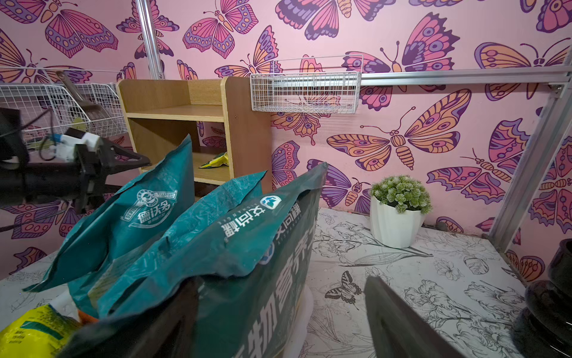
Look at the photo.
From where the picture was taken, point (x=327, y=226) is about 0.632 meters away.
Point (x=195, y=335) sits 0.087 meters from the camera.
Point (x=264, y=208) has a depth from the camera of 0.138 meters.
The distance from the camera to point (x=510, y=240) is 0.555 meters.
Point (x=428, y=66) appears at a camera distance of 0.531 meters.
Point (x=113, y=92) sits 0.667 meters from the camera.
